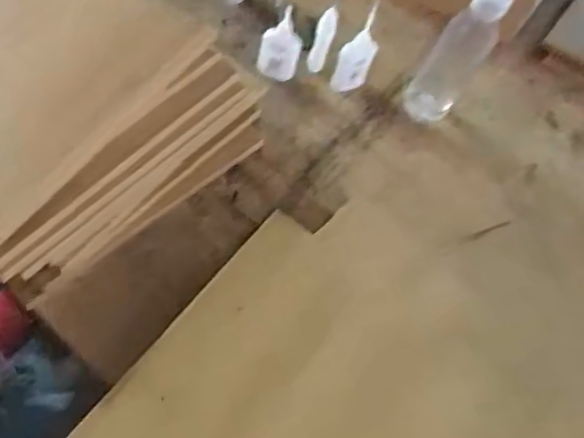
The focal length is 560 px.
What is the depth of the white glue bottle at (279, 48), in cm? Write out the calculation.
Endpoints: (291, 5), (273, 81)
Actual size ≈ 9.3 cm
Apparent size = √((291 − 273)² + (81 − 5)²) = 78 px
Depth = focal length × actual size / apparent size = 560 × 9.3 / 78 = 66.8 cm
